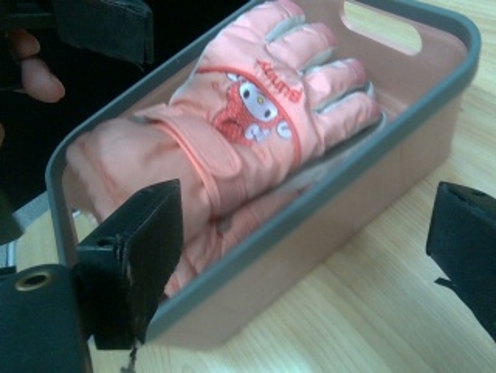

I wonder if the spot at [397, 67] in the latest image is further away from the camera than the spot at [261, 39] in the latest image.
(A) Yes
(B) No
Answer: (A)
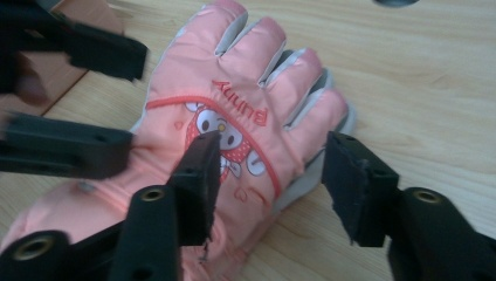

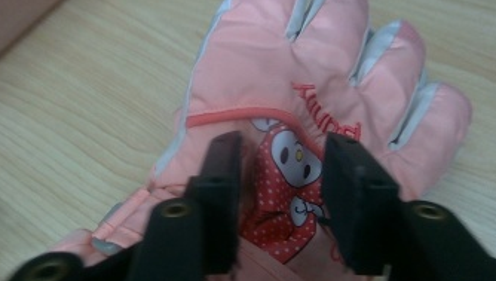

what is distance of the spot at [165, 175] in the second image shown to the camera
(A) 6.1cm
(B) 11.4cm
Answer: (B)
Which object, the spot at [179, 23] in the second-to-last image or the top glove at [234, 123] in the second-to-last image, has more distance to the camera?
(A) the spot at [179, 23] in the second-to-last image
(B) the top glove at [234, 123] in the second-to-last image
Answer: (A)
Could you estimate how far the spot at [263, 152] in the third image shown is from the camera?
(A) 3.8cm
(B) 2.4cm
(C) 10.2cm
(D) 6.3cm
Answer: (C)
